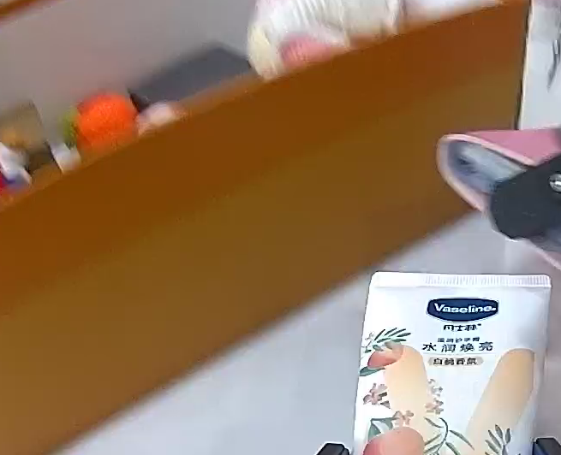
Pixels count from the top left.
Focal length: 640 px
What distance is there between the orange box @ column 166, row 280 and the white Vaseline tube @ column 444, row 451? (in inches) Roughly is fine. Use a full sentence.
The orange box @ column 166, row 280 and the white Vaseline tube @ column 444, row 451 sit about 5 in from each other.
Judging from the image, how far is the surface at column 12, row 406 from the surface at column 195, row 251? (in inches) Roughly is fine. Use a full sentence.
As the crow flies, the surface at column 12, row 406 to the surface at column 195, row 251 is 3 in.
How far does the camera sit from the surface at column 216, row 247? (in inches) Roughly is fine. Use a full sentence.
The range from the camera to the surface at column 216, row 247 is 9 in.
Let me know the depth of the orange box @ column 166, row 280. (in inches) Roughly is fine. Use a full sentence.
The camera sees the orange box @ column 166, row 280 at a depth of 9 in.
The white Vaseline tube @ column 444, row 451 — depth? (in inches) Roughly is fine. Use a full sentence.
The distance between the lens and the white Vaseline tube @ column 444, row 451 is 5 in.
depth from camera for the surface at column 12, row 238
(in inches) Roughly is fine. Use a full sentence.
In this image, the depth of the surface at column 12, row 238 is roughly 7 in.
